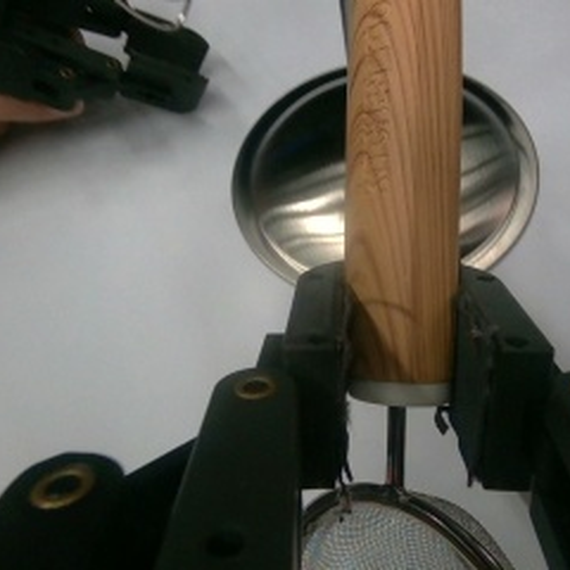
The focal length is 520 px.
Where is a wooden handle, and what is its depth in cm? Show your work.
Location: (404, 58)
Endpoints: (348, 201), (457, 203)
Span in the image = √((457 - 348)² + (203 - 201)²) = 109 px
Real span ≈ 2.1 cm
Depth = focal length · real span / span in the image = 520 · 2.1 / 109 = 10.0 cm
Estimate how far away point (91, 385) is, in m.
0.220
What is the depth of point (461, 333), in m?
0.090
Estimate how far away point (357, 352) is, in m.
0.096
